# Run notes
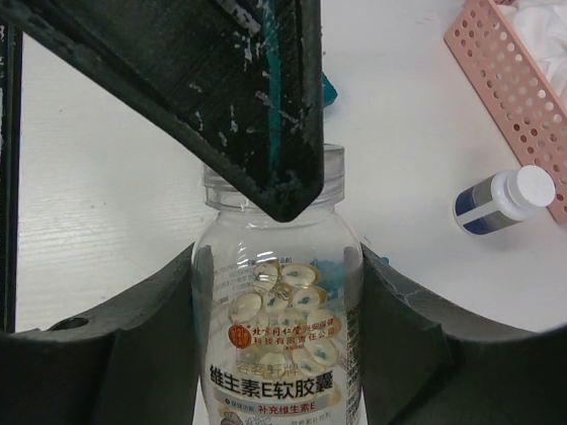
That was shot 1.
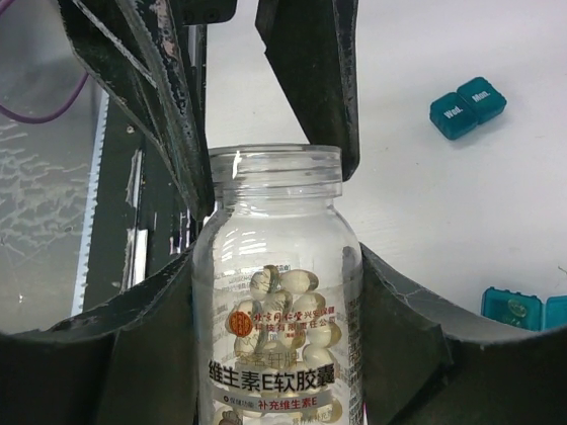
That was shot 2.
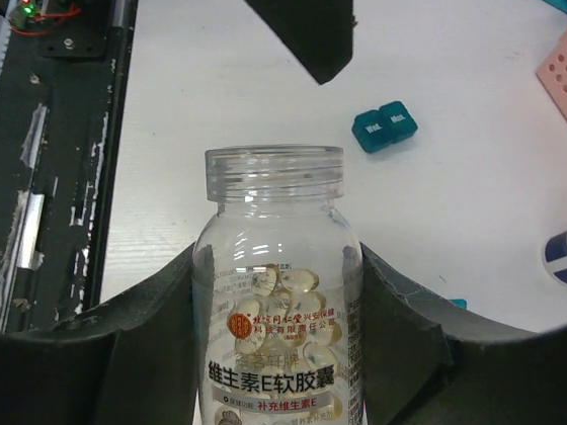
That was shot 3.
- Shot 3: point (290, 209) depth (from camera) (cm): 9.9
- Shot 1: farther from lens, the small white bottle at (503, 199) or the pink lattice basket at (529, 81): pink lattice basket
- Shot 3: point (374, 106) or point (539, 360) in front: point (539, 360)
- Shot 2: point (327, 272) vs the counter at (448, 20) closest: point (327, 272)
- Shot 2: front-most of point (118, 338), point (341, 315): point (118, 338)
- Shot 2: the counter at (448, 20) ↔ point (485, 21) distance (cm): 3.7
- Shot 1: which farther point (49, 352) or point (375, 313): point (375, 313)
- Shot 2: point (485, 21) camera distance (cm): 40.5
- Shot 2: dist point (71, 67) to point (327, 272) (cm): 57.2
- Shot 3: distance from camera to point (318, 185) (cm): 10.0
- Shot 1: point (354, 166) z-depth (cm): 40.8
